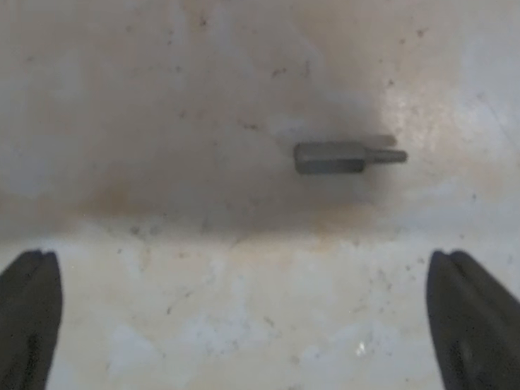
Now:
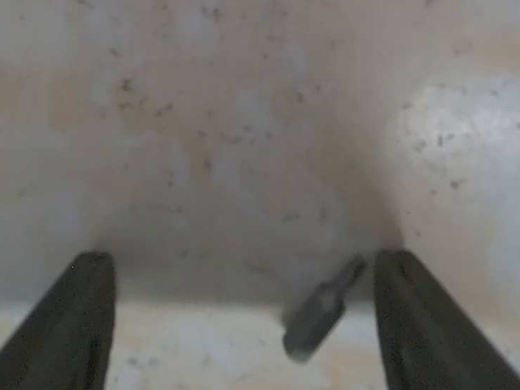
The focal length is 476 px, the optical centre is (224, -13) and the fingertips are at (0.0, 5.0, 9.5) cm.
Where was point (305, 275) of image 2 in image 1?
[294, 129]
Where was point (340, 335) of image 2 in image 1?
[328, 191]
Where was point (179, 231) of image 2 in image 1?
[178, 90]
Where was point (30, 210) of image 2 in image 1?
[37, 77]
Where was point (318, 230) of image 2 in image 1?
[303, 83]
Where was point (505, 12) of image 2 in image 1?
out of view
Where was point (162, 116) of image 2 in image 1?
out of view
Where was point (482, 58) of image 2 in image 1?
out of view
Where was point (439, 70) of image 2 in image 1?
out of view
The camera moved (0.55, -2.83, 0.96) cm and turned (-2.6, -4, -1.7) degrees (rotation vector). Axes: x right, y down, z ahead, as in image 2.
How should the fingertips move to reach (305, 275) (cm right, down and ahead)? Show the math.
In image 1: (294, 129)
Lens distortion: small
Without the rotation = (294, 129) rotated by (2.6, 4, 1.7) degrees = (323, 110)
Disparity in y = 110 − 275 = -165 px
Pixels from centre = 110 − (-13) = 123 px
Depth = (focal length × move down − pixels from centre × move ahead) ÷ disparity = (476 × (-2.83) − 123 × 0.96) ÷ (-165) = (-1347.08 − 118.08) ÷ (-165) = -1465.16 ÷ (-165) = 8.9 cm
Right of the camera ≈ 1.5 cm
Down from the camera ≈ 5.0 cm
From the fingertips = (right, down, depth) − fingertips = (1.5, 5.0, 8.9) − (0.0, 5.0, 9.5) = (1.5, 0.0, -0.6) cm
Is that point where the fingertips would close? yes
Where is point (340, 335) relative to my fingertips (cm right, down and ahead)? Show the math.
In image 1: (328, 191)
Lens distortion: small
Without the rotation = (328, 191) rotated by (2.6, 4, 1.7) degrees = (355, 173)
Disparity in y = 173 − 335 = -162 px
Pixels from centre = 173 − (-13) = 186 px
Depth = (focal length × move down − pixels from centre × move ahead) ÷ disparity = (476 × (-2.83) − 186 × 0.96) ÷ (-162) = (-1347.08 − 178.56) ÷ (-162) = -1525.64 ÷ (-162) = 9.4 cm
Right of the camera ≈ 2.3 cm
Down from the camera ≈ 6.5 cm
From the fingertips = (right, down, depth) − fingertips = (2.3, 6.5, 9.4) − (0.0, 5.0, 9.5) = (2.3, 1.5, -0.1) cm
Is that point where the fingertips would close? maybe
